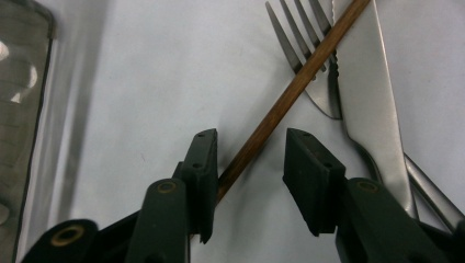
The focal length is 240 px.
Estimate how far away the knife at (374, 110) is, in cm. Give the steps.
True size ≈ 2.2 cm
Edges: (343, 117), (395, 107)
Apparent size = √((395 − 343)² + (117 − 107)²) = 53 px
Depth = focal length × true size ÷ apparent size = 240 × 2.2 ÷ 53 = 10.0 cm
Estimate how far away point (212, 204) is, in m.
0.075
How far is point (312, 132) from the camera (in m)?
0.110
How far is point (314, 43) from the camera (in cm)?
10.6
